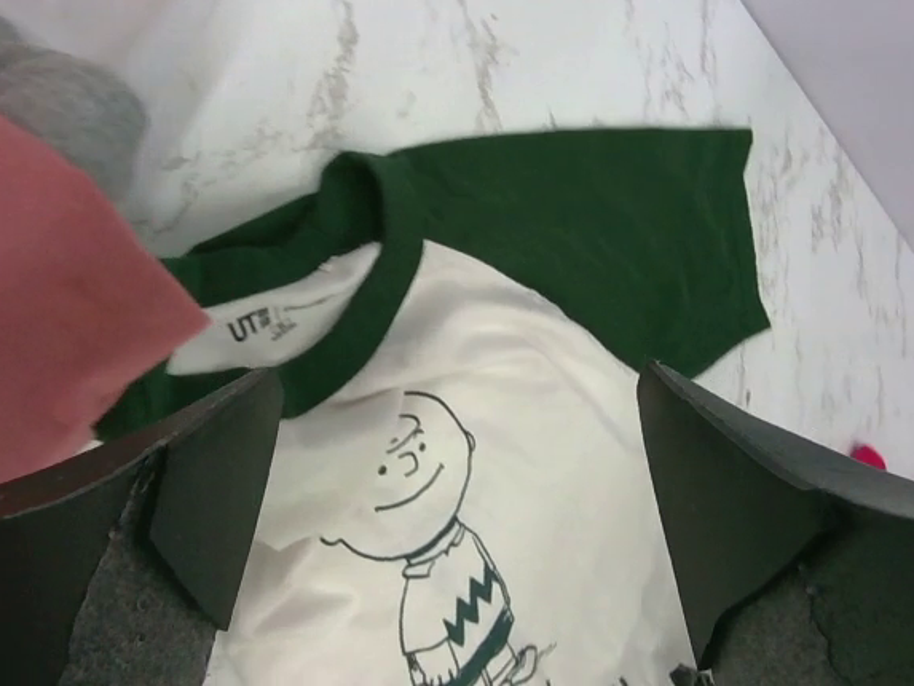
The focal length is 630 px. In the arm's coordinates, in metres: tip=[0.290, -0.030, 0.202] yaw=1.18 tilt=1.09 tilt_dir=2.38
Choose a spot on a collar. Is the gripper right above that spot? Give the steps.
Collar: at (343, 208)
Going straight down, the gripper lands at: (238, 375)
Offset right in the image ≈ 0.047 m
Offset up in the image ≈ 0.086 m
Image right, in the arm's axes = (cos(yaw), sin(yaw)) = (cos(1.18), sin(1.18)) = (0.381, 0.925)
Image up, in the arm's axes = (-sin(yaw), cos(yaw)) = (-0.925, 0.381)
Move = offset right * image right + offset up * image up = 0.047 * (0.381, 0.925) + 0.086 * (-0.925, 0.381) = (-0.062, 0.076) m
Target = tip + move = (0.290, -0.030) + (-0.062, 0.076) = (0.228, 0.046) m
Length of the move = sqrt((-0.062)^2 + 0.076^2) = 0.098 m
Lined up (within 0.02 m)? 0.098 >= 0.02, so no
